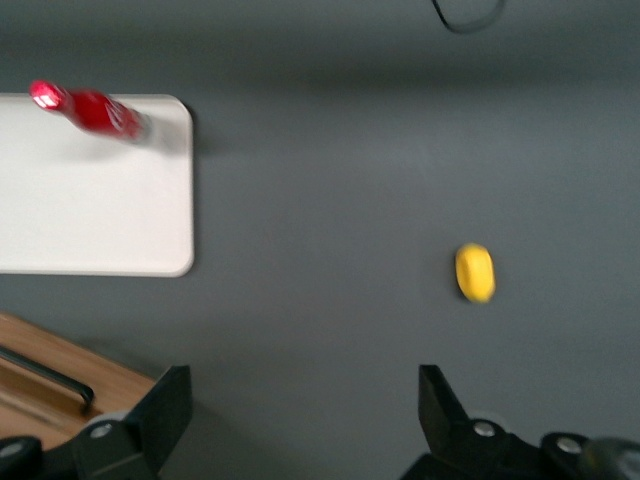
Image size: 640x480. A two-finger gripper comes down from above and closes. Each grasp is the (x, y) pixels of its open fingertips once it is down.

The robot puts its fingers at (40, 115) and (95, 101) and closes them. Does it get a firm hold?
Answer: Yes

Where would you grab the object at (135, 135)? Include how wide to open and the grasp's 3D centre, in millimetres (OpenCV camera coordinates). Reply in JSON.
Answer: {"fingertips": [[69, 74], [72, 131]], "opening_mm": 64, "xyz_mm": [-293, -159, 440]}

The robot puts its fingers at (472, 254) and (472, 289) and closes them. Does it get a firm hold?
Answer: No

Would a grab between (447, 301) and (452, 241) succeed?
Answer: No

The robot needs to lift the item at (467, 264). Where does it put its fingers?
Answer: [[450, 275], [494, 268]]

